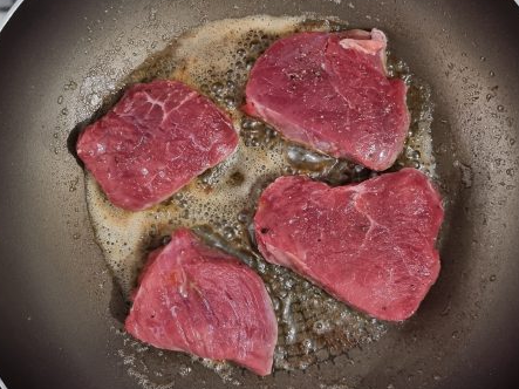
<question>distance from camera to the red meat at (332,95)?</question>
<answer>42.2 cm or so.</answer>
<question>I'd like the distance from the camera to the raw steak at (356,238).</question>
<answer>Its depth is about 41.9 cm.</answer>
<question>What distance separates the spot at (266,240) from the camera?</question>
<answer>The depth is 41.8 cm.</answer>
